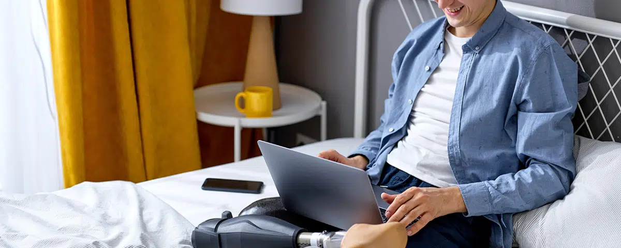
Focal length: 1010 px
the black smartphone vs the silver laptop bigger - the silver laptop
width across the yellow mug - 0.11 m
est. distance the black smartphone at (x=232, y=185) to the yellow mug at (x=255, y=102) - 0.51 m
